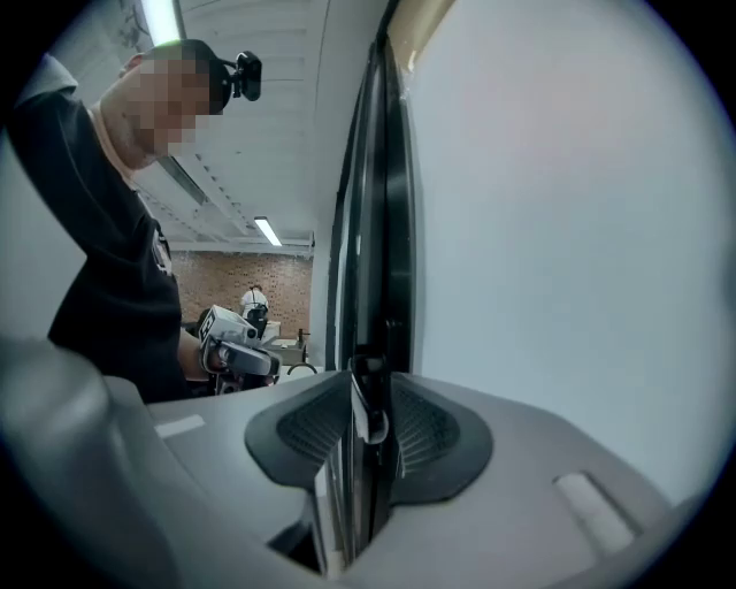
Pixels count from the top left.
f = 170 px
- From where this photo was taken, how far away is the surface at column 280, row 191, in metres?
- About 2.17 metres.
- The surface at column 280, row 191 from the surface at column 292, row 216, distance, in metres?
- About 0.67 metres.
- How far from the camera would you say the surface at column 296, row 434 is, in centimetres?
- About 6 centimetres.
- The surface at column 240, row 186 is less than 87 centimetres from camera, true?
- No.
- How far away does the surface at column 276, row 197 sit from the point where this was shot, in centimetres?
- About 229 centimetres.
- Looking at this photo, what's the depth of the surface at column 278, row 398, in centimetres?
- About 6 centimetres.
